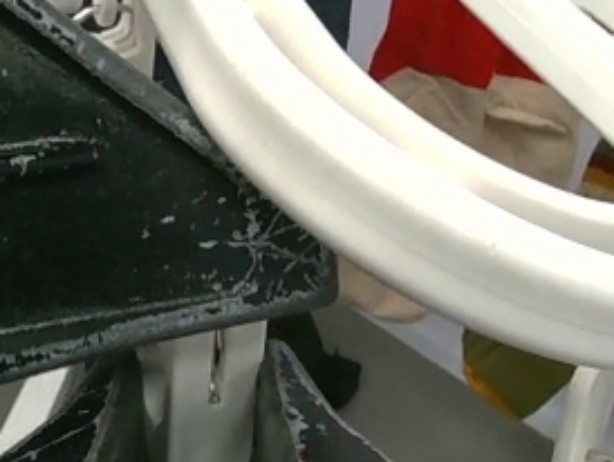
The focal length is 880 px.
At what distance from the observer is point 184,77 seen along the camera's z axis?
0.361 ft

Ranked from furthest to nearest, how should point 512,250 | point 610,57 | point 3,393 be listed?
point 3,393
point 610,57
point 512,250

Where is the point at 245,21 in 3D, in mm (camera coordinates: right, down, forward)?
(-8, -26, 111)

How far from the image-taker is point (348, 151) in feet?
0.314

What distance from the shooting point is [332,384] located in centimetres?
73.2

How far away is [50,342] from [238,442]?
38 mm

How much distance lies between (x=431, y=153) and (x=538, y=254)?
0.018 metres

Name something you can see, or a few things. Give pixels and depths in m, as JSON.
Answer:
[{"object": "white clip", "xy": [209, 382], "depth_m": 0.125}]

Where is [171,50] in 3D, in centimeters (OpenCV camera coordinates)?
(-1.8, -2.4, 11.4)

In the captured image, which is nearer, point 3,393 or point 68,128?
point 68,128

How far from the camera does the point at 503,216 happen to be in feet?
0.320

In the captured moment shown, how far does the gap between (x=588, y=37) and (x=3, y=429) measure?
569mm

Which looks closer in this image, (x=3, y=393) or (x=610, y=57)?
(x=610, y=57)

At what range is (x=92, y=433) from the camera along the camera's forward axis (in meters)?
0.099

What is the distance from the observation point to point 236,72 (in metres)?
0.103

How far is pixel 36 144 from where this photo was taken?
103 mm

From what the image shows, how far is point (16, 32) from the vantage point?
0.101m
